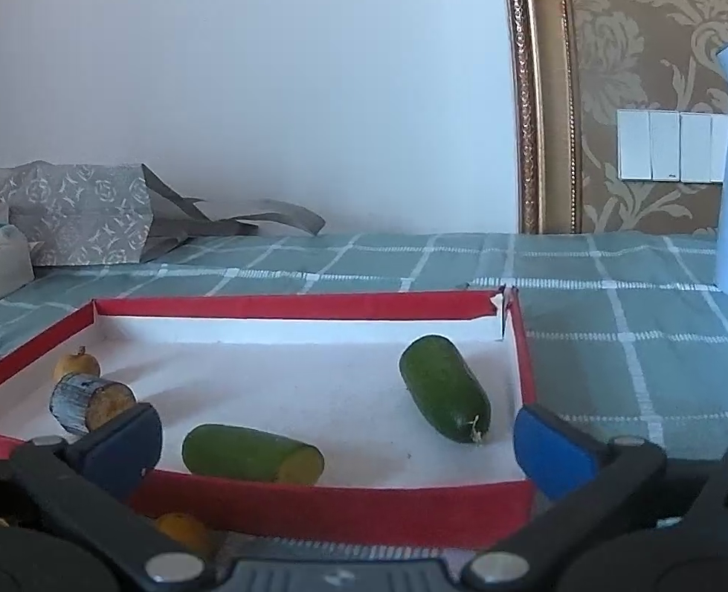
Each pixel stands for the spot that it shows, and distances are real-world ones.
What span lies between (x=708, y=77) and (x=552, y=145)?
0.240m

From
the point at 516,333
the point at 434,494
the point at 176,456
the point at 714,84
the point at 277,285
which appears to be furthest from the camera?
the point at 714,84

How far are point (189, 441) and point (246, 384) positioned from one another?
0.097 metres

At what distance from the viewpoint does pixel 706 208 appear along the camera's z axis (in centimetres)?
62.9

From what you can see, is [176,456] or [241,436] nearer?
[241,436]

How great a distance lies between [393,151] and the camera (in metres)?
0.806

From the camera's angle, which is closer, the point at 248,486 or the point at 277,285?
the point at 248,486

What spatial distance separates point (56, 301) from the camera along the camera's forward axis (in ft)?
1.704

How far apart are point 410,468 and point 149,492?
0.117 m

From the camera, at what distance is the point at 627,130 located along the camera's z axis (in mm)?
627

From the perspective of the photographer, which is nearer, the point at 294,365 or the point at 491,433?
the point at 491,433

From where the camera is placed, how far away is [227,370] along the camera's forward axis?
0.353 m

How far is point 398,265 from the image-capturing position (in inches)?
21.67

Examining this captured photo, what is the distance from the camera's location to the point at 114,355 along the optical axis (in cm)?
38.1

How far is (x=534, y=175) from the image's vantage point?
66.9 centimetres

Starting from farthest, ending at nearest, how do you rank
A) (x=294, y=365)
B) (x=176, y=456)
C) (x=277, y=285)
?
(x=277, y=285) → (x=294, y=365) → (x=176, y=456)

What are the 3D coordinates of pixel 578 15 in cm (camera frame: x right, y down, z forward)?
(27.4, -34.8, 59.7)

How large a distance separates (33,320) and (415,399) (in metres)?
0.389

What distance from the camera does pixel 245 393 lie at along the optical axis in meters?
0.324

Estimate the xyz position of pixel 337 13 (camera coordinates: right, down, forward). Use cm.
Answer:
(-3.5, -42.4, 75.6)

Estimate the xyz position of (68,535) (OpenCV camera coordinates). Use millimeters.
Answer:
(-40, 33, 63)

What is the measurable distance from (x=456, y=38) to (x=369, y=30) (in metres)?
0.129

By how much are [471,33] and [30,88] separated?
86.9cm
